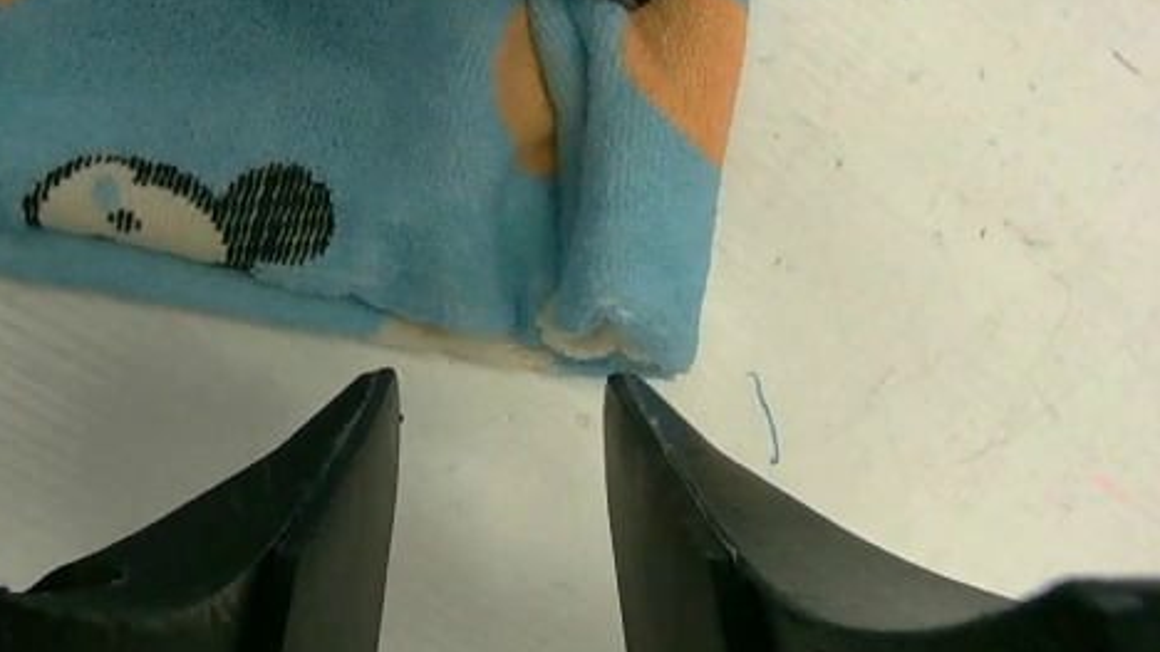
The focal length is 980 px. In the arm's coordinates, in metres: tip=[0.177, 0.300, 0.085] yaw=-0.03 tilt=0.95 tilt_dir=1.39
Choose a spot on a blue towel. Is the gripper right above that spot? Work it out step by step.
Blue towel: at (73, 3)
Spot straight below the gripper: (431, 377)
Offset right in the image ≈ -0.074 m
Offset up in the image ≈ 0.074 m
Image right, in the arm's axes = (cos(yaw), sin(yaw)) = (cos(-0.03), sin(-0.03)) = (1.000, -0.030)
Image up, in the arm's axes = (-sin(yaw), cos(yaw)) = (0.030, 1.000)
Move = offset right * image right + offset up * image up = -0.074 * (1.000, -0.030) + 0.074 * (0.030, 1.000) = (-0.072, 0.076) m
Target = tip + move = (0.177, 0.300) + (-0.072, 0.076) = (0.105, 0.376) m
Length of the move = sqrt((-0.072)^2 + 0.076^2) = 0.105 m
Lined up (within 0.02 m)? 0.105 >= 0.02, so no
